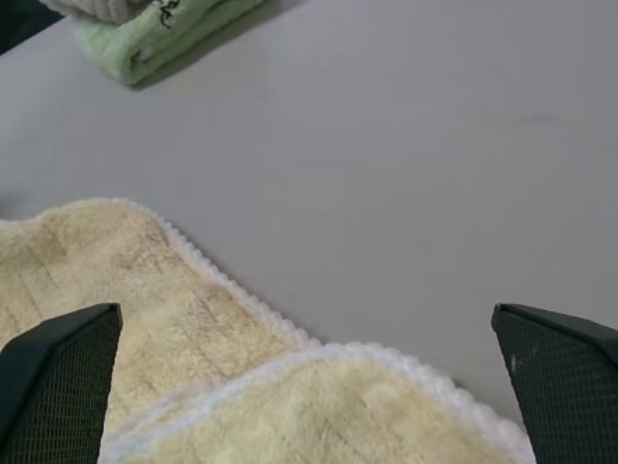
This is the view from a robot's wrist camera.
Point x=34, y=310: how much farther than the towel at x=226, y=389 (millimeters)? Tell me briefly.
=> By about 61 mm.
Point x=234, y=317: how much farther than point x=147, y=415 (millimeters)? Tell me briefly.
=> By about 31 mm.
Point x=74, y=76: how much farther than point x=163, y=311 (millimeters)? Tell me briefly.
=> By about 247 mm.
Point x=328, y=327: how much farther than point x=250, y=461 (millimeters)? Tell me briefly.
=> By about 44 mm.
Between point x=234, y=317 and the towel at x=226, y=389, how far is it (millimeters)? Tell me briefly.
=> approx 38 mm
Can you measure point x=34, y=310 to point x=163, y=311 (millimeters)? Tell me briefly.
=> ~71 mm
